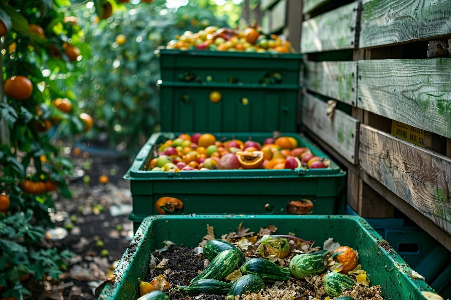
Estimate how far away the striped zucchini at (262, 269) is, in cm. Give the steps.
Edges: (244, 263), (289, 278)
Real span ≈ 19.0 cm
Span in the image = √((289 − 244)² + (278 − 263)²) = 47 px
Focal length ≈ 450 px
Distance from the camera = focal length × real span ÷ span in the image = 450 × 19.0 ÷ 47 = 181.9 cm
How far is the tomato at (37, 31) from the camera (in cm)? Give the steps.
Edges: (28, 26), (44, 33)
Real span ≈ 11.1 cm
Span in the image = √((44 − 28)² + (33 − 26)²) = 17 px
Distance from the camera = focal length × real span ÷ span in the image = 450 × 11.1 ÷ 17 = 293.8 cm
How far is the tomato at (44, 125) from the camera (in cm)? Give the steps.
Edges: (35, 125), (51, 125)
Real span ≈ 11.9 cm
Span in the image = 51 − 35 = 16 px
Distance from the camera = focal length × real span ÷ span in the image = 450 × 11.9 ÷ 16 = 334.7 cm
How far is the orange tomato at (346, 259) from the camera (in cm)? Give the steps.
Edges: (340, 246), (353, 269)
Real span ≈ 11.2 cm
Span in the image = √((353 − 340)² + (269 − 246)²) = 26 px
Distance from the camera = focal length × real span ÷ span in the image = 450 × 11.2 ÷ 26 = 193.8 cm
